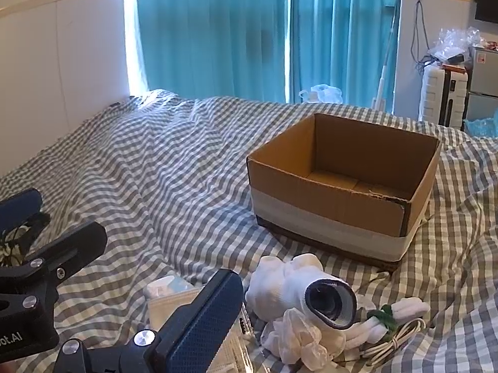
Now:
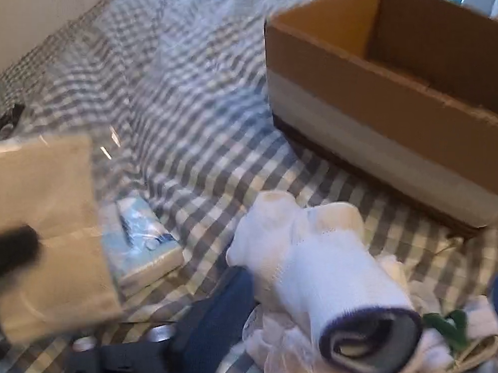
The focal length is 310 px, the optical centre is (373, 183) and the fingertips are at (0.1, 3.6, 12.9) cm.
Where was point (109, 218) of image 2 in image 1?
[163, 283]
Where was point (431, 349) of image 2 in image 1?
[373, 327]
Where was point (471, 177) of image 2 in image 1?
[378, 230]
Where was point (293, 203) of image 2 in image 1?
[281, 261]
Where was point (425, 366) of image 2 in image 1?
[371, 336]
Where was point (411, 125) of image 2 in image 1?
[338, 208]
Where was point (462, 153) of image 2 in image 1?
[368, 217]
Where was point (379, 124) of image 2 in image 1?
[321, 211]
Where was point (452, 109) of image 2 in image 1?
[356, 194]
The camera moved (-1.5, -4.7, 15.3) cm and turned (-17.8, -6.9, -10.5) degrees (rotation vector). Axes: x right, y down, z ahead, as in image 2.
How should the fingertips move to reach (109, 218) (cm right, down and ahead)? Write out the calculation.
Same point in image 1: (163, 283)
Lens distortion: too large to triangulate
Depth ≈ 15.9 cm
Right of the camera ≈ -18.7 cm
Down from the camera ≈ 2.5 cm
Offset = (right, down, depth) - fingertips = (-18.7, 2.5, 15.9) - (0.1, 3.6, 12.9) = (-18.8, -1.1, 3.0) cm
Is that point where the fingertips would close? no
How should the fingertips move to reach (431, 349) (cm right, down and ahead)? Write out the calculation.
Same point in image 1: (373, 327)
Lens distortion: significant, but it mostly cancels in the depth
Corrected for the turn = (373, 327) rotated by (17.8, 6.9, 10.5) degrees = (393, 223)
Disparity in y = 223 - 349 = -126 px
Pixels from centre = 223 - 183 = 40 px
Depth = (focal length · move down - pixels from centre · move ahead) / disparity = (310 · (-4.7) - 40 · 15.3) / (-126) = (-1457 - 612) / (-126) = -2069 / (-126) = 16.4 cm
Right of the camera ≈ 3.4 cm
Down from the camera ≈ 9.9 cm
Offset = (right, down, depth) - fingertips = (3.4, 9.9, 16.4) - (0.1, 3.6, 12.9) = (3.3, 6.3, 3.5) cm
Is that point where the fingertips would close? no
